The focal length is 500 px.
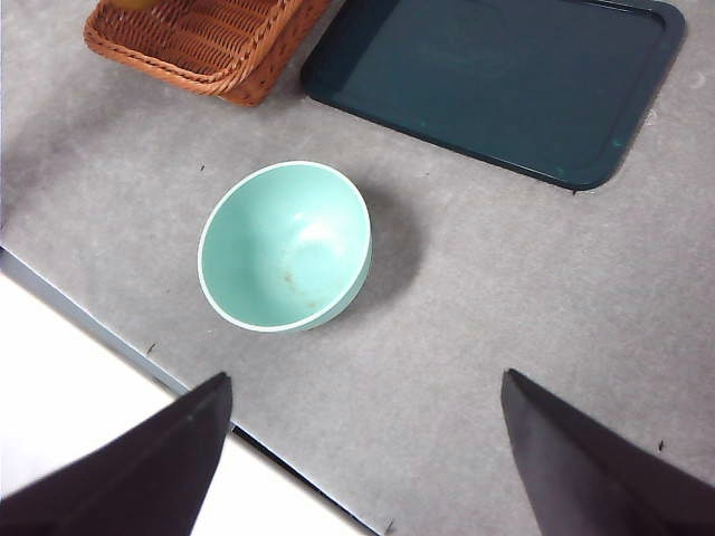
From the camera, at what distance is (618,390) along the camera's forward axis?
0.973 ft

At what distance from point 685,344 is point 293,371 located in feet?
0.809

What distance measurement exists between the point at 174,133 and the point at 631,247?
0.388m

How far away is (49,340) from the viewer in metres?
0.417

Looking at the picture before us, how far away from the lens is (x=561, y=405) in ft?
0.330

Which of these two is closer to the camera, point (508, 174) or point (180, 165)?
point (508, 174)

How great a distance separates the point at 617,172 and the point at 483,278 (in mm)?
115

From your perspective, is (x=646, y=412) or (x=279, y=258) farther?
(x=279, y=258)

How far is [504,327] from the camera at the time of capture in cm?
32.6

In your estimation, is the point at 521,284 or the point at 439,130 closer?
the point at 521,284

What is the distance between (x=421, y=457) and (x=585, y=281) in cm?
15.2

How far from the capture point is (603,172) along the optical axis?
0.338m

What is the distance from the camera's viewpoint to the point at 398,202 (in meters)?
0.379

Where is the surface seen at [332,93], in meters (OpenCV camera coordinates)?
(-0.029, -0.146, 0.425)

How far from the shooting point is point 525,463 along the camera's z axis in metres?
0.108

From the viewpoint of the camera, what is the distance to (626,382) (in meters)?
0.297

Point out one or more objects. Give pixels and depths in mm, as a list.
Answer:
- dark flat tray (497,84): 386 mm
- bowl (285,247): 382 mm

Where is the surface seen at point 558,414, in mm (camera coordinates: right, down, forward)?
(36, 28, 96)
